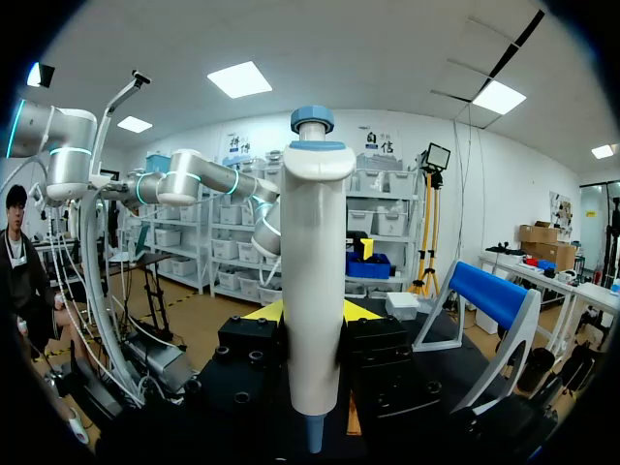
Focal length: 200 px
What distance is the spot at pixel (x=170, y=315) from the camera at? 1.63 meters
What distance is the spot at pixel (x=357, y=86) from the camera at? 1.93 meters
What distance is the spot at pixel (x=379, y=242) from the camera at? 2.44 meters
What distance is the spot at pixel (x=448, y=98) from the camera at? 1.71 meters
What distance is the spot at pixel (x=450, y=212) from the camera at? 2.25 meters
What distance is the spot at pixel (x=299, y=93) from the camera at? 2.16 meters
